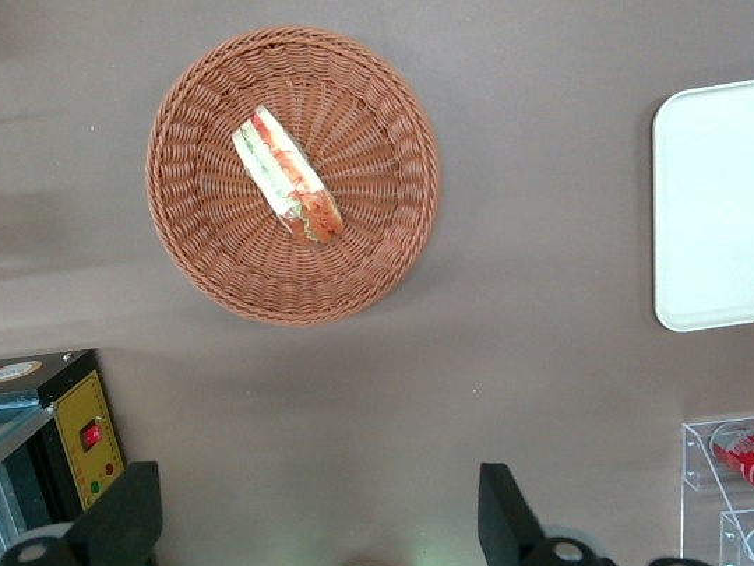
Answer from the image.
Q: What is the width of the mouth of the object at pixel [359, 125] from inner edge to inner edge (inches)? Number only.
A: 11
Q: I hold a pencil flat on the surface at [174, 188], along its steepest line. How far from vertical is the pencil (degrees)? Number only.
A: 28
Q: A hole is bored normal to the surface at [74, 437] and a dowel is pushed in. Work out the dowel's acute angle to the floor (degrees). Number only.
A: 1
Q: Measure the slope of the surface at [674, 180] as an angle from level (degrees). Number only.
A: 0
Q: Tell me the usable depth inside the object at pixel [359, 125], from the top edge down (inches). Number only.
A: 2
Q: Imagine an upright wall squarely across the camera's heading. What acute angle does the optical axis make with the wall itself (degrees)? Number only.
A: 14
